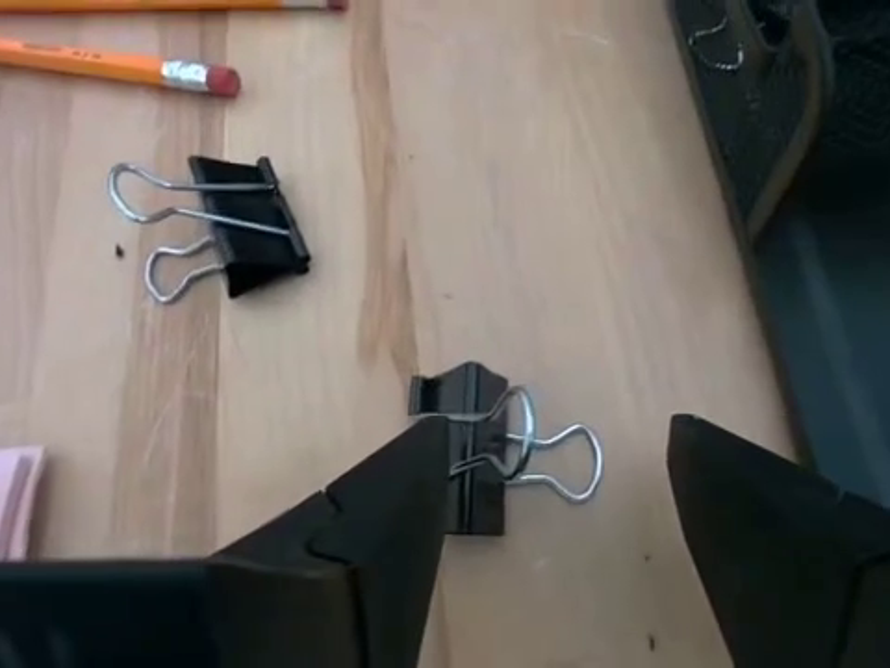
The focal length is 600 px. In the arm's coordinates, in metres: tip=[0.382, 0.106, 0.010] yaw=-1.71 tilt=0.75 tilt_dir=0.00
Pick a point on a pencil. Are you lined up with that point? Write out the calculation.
Pencil: at (71, 60)
Going straight down, the gripper lands at: (560, 456)
Error right in the image: about -0.138 m
Error up in the image: about 0.116 m
Image right, in the arm's axes = (cos(yaw), sin(yaw)) = (cos(-1.71), sin(-1.71)) = (-0.139, -0.990)
Image up, in the arm's axes = (-sin(yaw), cos(yaw)) = (0.990, -0.139)
Move = error right * image right + error up * image up = -0.138 * (-0.139, -0.990) + 0.116 * (0.990, -0.139) = (0.134, 0.120) m
New position = tip + move = (0.382, 0.106) + (0.134, 0.120) = (0.516, 0.226) m
Distance to move = sqrt(0.134^2 + 0.120^2) = 0.180 m
Lined up (within 0.02 m)? 0.180 >= 0.02, so no
